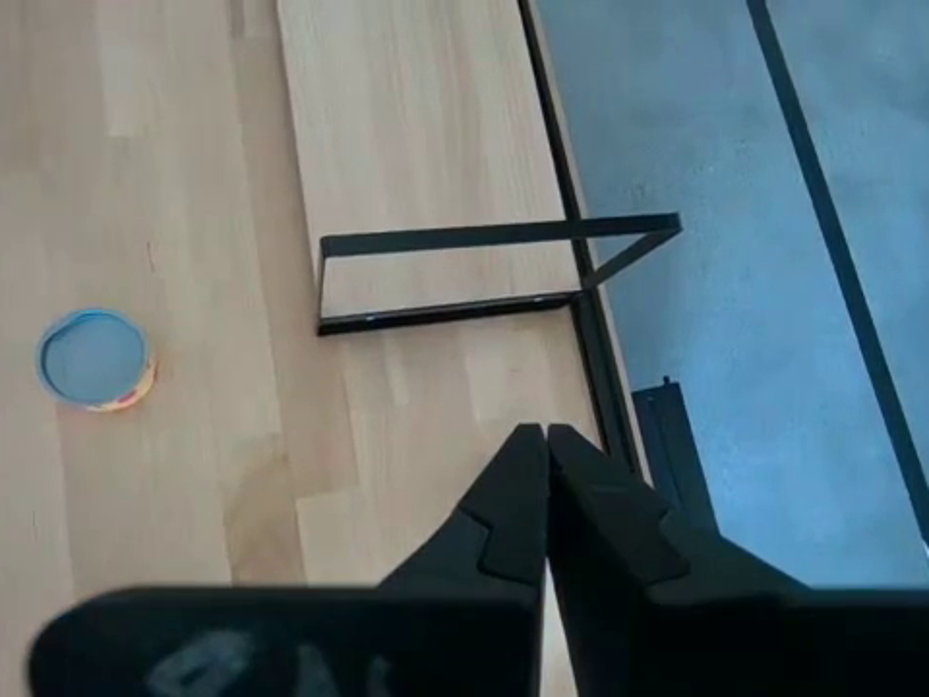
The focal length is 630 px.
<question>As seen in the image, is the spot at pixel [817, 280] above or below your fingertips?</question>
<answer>above</answer>
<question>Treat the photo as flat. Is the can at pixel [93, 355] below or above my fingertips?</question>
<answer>above</answer>
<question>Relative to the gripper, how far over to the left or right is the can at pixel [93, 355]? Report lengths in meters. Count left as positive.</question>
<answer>0.255</answer>
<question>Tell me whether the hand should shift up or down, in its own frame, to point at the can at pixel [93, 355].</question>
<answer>down</answer>
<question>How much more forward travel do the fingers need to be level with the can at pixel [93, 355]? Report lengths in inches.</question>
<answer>10.9</answer>
